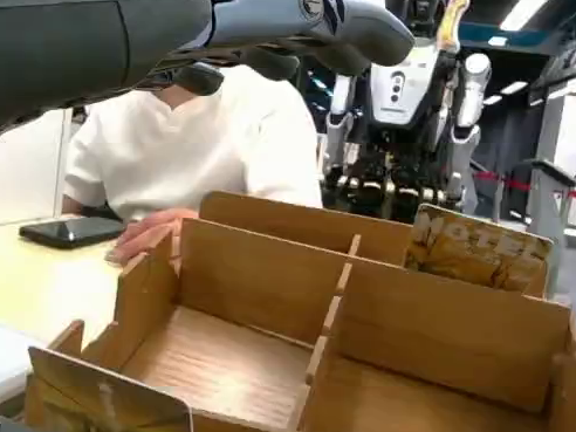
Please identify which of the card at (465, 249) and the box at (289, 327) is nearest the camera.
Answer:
Looks like the card.
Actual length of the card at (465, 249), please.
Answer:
Approximately 55 mm.
